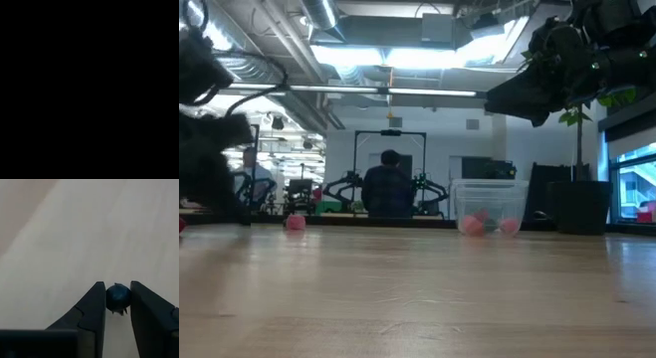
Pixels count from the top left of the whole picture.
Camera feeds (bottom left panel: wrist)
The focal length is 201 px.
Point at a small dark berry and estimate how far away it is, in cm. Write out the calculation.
Position in the image: (118, 296)
Opposite edges: (118, 283), (118, 313)
Span in the image = 313 - 283 = 30 px
Real span ~ 1.5 cm
Distance = focal length * real span / span in the image = 201 * 1.5 / 30 = 10.1 cm
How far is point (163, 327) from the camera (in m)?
0.06
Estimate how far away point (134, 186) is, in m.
0.17
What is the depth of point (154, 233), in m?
0.15
